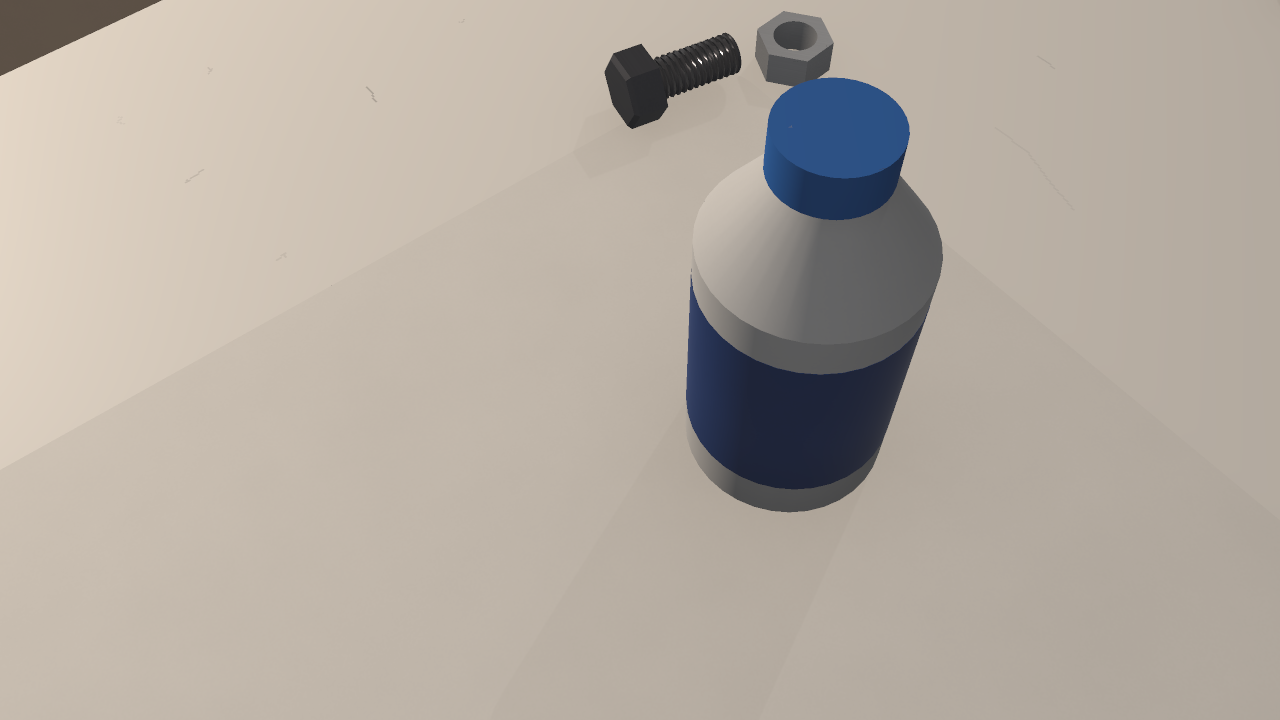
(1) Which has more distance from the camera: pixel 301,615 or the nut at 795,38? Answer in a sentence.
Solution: The farther one is the nut at 795,38.
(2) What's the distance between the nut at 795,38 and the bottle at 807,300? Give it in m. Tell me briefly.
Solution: Somewhere around 0.216m.
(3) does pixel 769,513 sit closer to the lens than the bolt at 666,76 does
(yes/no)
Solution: yes
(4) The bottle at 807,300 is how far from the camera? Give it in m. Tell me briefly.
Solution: Close to 0.244m.
